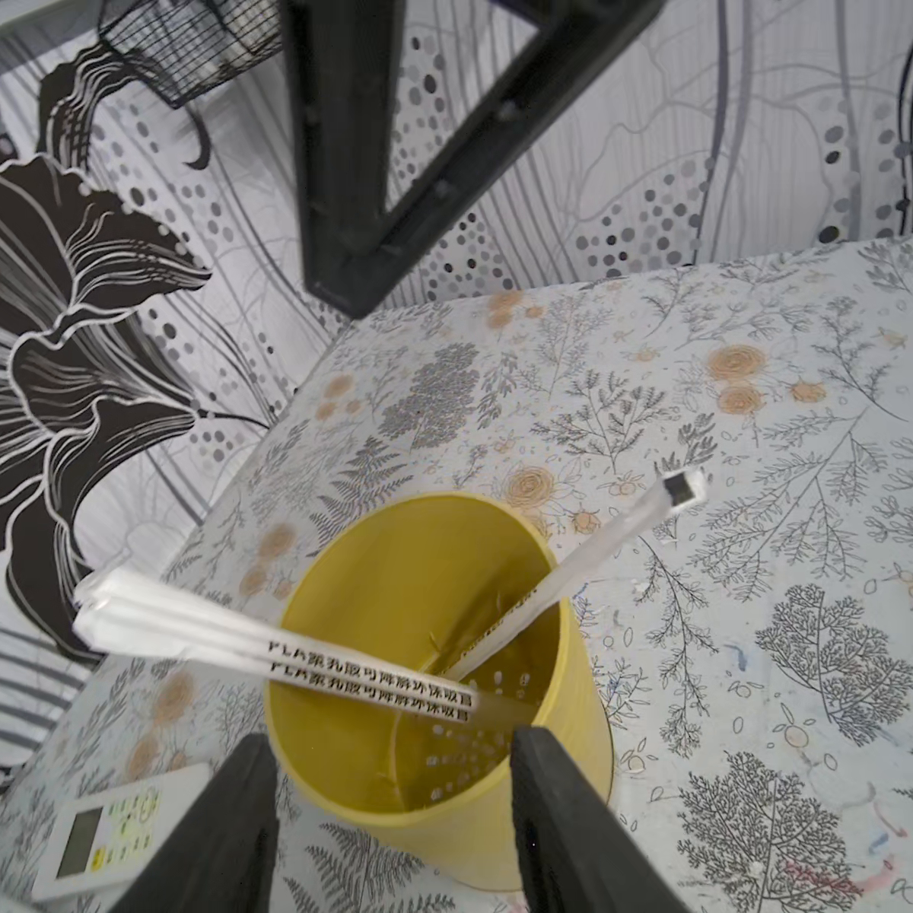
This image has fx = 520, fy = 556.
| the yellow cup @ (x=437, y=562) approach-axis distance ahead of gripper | 0.135 meters |
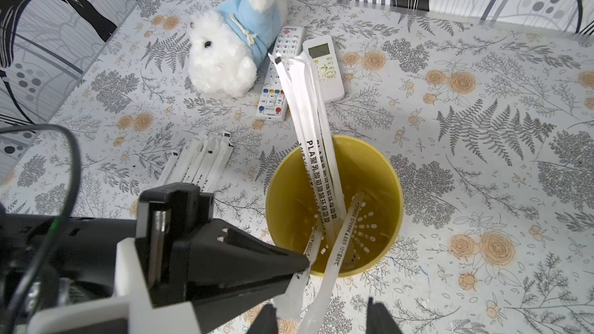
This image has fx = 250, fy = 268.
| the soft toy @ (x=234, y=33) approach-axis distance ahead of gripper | 0.379 meters |
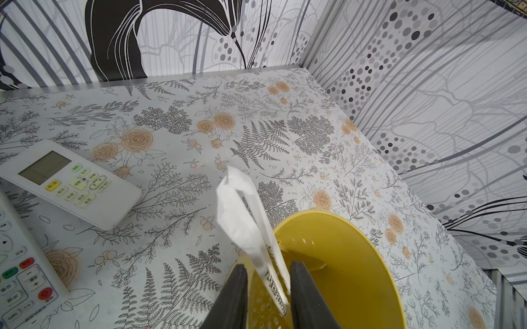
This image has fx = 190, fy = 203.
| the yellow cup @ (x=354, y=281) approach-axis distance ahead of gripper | 0.044 meters |
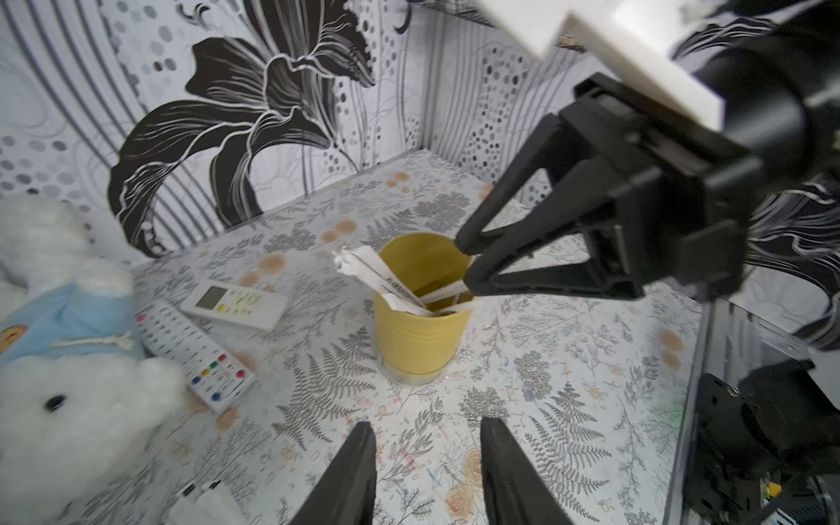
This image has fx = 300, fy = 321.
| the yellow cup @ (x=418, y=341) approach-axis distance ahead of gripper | 0.167 meters |
